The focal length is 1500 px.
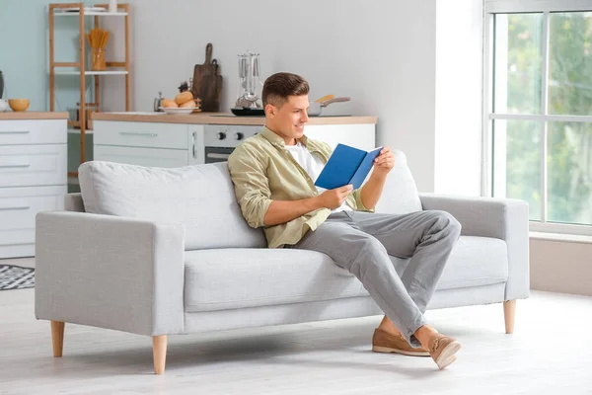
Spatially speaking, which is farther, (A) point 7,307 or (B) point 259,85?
(B) point 259,85

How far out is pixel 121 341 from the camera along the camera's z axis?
557 cm

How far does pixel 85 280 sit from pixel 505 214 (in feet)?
5.69

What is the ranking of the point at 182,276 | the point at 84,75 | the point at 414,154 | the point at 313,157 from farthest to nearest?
1. the point at 84,75
2. the point at 414,154
3. the point at 313,157
4. the point at 182,276

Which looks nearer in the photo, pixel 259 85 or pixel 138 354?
pixel 138 354

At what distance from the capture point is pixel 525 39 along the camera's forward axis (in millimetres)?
7569

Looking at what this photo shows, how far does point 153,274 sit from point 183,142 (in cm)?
338

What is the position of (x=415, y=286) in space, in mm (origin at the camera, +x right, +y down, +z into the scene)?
(409, 305, 5118)

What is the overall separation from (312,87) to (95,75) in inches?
94.5

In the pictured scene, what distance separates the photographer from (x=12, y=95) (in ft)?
32.9

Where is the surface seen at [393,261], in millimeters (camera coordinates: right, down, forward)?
(346, 226, 5332)

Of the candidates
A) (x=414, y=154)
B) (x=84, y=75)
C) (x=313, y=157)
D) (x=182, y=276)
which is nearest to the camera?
(x=182, y=276)

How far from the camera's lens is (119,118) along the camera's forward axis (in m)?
8.41

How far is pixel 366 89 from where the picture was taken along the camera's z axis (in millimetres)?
7833

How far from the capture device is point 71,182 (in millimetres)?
9837

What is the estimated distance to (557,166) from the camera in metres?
7.46

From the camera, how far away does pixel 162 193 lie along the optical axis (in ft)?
17.3

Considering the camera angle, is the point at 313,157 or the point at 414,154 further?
the point at 414,154

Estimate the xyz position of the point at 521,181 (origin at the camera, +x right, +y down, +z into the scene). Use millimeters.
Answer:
(1154, -83, 7673)

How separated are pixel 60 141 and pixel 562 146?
9.94 feet

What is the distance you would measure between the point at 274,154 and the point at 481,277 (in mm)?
922

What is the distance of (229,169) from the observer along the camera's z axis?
5539 mm

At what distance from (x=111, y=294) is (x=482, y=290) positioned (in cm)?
155
